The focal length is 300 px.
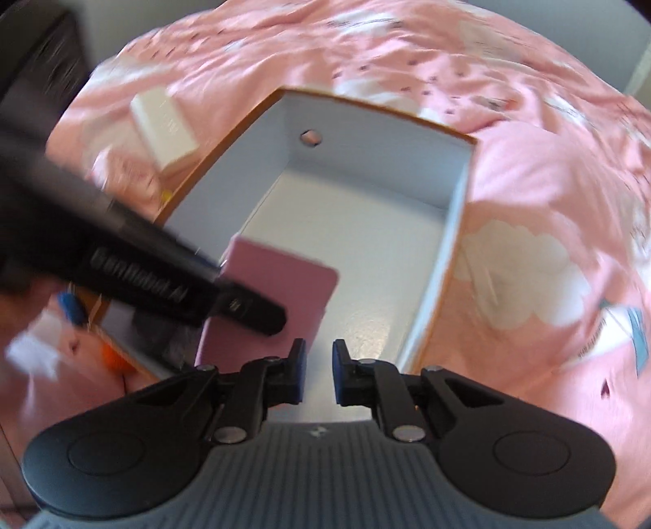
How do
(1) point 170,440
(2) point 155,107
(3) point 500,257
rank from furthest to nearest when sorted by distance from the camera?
1. (2) point 155,107
2. (3) point 500,257
3. (1) point 170,440

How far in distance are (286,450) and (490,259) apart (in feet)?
0.919

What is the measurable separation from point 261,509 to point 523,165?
15.73 inches

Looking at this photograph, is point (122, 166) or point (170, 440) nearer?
point (170, 440)

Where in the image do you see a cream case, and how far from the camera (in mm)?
(162, 121), 344 mm

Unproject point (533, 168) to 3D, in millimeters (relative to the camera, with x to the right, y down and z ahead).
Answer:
(257, -128, 288)

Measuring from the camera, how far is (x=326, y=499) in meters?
0.037

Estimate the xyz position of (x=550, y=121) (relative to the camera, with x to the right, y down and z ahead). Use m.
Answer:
(0.456, -0.303, 0.421)

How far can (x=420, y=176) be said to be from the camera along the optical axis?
0.316m

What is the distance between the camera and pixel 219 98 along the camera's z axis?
376mm

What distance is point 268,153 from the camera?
33.2 centimetres

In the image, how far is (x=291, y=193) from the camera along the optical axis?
36.5 cm

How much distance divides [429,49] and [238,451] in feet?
2.235

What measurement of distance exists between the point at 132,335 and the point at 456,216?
289 mm

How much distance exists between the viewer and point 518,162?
29.8 centimetres

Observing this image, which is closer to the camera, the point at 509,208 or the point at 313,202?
the point at 509,208

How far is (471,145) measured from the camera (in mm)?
247

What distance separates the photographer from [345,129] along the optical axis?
30.7 centimetres
